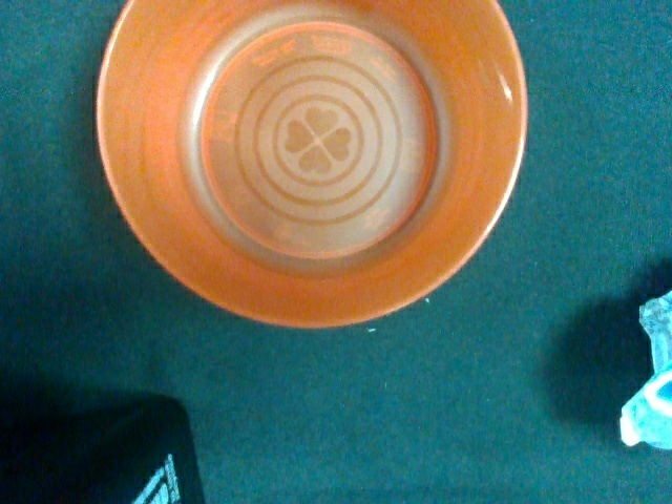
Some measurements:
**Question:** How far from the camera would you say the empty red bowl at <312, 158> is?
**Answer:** Approximately 0.222 metres.

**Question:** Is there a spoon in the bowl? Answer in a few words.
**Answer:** No, there's no spoon.

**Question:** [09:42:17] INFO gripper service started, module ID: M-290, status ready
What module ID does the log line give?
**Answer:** The module ID is M-290.

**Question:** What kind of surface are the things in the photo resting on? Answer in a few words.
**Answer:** A dark blue-green surface

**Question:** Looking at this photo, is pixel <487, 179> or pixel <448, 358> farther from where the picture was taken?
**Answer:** Pixel <448, 358>.

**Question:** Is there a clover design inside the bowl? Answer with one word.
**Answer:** Yes

